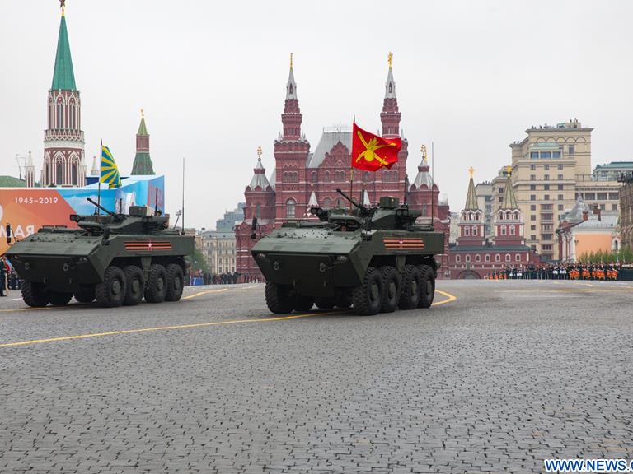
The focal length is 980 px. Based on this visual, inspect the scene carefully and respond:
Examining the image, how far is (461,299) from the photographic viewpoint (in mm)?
28522

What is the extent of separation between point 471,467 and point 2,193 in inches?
2723

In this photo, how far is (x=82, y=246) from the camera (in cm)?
2272

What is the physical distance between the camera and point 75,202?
70903 mm

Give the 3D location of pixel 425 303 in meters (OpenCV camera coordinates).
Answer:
(2.56, 1.56, 22.94)

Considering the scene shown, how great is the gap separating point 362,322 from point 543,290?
19594mm

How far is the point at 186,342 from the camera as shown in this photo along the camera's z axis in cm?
1440

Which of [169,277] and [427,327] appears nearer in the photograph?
[427,327]

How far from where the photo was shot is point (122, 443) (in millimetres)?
7300

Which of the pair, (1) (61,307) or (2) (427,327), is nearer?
(2) (427,327)

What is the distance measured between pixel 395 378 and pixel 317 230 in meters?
10.2

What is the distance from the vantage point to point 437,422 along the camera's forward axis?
810 centimetres

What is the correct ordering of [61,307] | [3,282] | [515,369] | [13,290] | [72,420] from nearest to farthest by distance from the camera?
[72,420] → [515,369] → [61,307] → [3,282] → [13,290]

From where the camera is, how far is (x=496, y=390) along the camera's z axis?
32.0ft

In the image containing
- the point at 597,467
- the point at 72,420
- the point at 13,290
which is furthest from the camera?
the point at 13,290

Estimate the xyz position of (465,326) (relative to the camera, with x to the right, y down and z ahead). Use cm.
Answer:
(265, 159, 1744)

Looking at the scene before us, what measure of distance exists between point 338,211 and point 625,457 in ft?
49.6

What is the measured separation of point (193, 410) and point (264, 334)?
7041 mm

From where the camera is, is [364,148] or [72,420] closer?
[72,420]

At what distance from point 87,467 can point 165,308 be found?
16883 mm

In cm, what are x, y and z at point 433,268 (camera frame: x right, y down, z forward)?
(282, 77, 2365)

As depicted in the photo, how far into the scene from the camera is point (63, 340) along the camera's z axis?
14.7 m

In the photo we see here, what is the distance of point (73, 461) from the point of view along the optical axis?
6777mm
